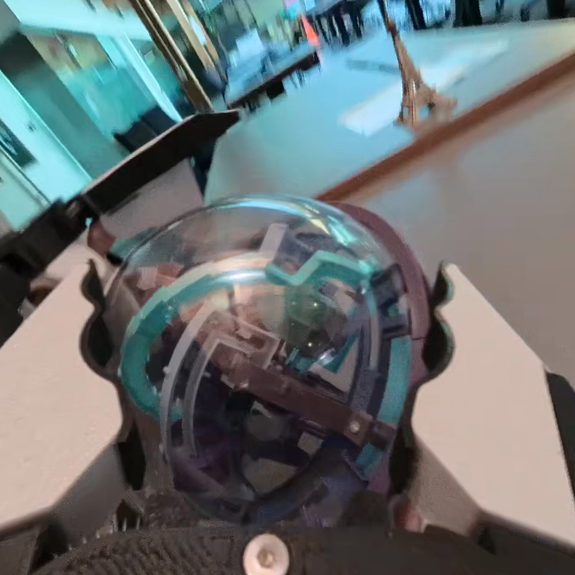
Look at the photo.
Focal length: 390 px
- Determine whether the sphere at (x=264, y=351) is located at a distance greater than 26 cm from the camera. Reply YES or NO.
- NO
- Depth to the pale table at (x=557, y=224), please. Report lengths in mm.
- 384 mm or so.
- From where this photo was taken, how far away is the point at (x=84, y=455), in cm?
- Maybe 6.4 cm.
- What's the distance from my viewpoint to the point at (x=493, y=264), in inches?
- 15.1 in or so.
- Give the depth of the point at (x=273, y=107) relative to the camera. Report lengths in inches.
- It's 61.0 in away.
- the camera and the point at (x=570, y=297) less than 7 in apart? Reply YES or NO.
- NO
